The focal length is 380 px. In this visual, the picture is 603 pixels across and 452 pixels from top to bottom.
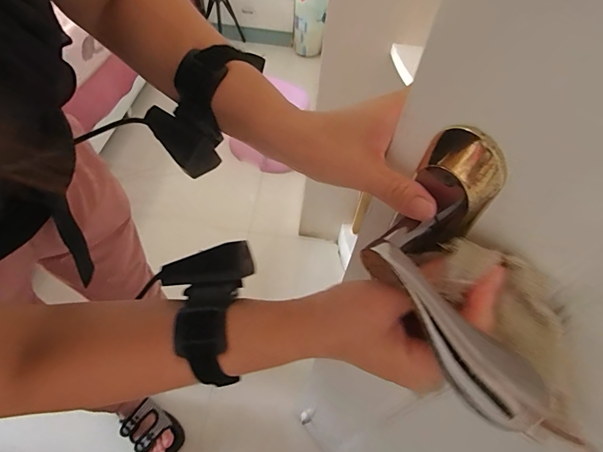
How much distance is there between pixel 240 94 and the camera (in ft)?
0.909

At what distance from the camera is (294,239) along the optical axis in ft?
4.753

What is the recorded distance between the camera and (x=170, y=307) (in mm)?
299

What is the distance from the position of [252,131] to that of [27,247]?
0.325 metres

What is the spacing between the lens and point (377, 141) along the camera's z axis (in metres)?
0.248

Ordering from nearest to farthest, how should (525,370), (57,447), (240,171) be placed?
(525,370) → (57,447) → (240,171)

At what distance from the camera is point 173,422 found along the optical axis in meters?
1.033

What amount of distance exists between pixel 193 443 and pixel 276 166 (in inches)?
40.65

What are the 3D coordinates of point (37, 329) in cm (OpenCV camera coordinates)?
(-17.9, 7.1, 25.7)

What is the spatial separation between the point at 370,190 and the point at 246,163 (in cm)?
140.6

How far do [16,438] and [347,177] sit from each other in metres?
1.200

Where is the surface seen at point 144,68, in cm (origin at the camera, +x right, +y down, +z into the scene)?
(-13.1, -13.1, 31.4)

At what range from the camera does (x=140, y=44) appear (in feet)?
0.992

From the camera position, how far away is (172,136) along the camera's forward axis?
0.304 metres

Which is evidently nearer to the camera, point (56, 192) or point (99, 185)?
point (56, 192)

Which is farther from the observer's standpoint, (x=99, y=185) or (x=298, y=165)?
(x=99, y=185)

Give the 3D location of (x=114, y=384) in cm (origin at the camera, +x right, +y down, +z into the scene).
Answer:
(-13.1, 11.1, 26.5)

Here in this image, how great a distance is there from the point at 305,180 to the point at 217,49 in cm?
128.9

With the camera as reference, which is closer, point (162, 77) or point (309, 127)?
point (309, 127)

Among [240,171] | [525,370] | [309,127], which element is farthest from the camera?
[240,171]

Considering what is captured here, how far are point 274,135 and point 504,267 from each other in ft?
0.555

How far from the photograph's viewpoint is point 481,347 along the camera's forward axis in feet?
0.659

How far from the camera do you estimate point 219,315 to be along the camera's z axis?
26.3 centimetres
